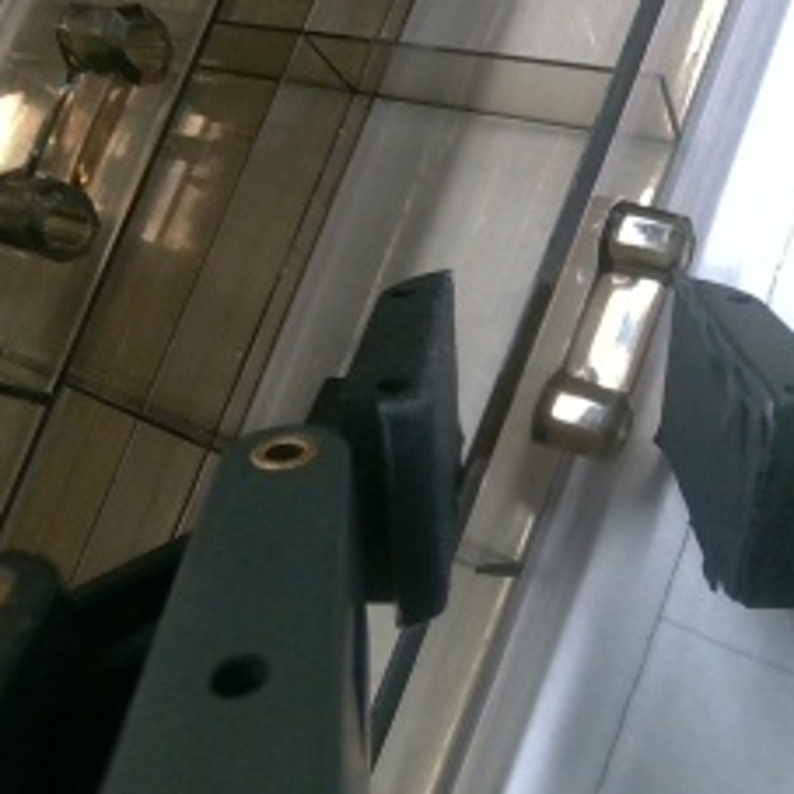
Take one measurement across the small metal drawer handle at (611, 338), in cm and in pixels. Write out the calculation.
Actual span ≈ 3.1 cm
Endpoints: (572, 449), (657, 212)
Span in pixels = sqrt((657 - 572)^2 + (449 - 212)^2) = 252 px
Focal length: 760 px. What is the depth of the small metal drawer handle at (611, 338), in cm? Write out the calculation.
Distance from the camera = focal length * actual span / span in pixels = 760 * 3.1 / 252 = 9.3 cm
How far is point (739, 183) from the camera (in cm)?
11.6
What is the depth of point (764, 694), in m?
0.099
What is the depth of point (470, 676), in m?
0.114
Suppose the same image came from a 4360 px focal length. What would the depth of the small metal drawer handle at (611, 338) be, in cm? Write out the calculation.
Distance from the camera = focal length * actual span / span in pixels = 4360 * 3.1 / 252 = 53.6 cm
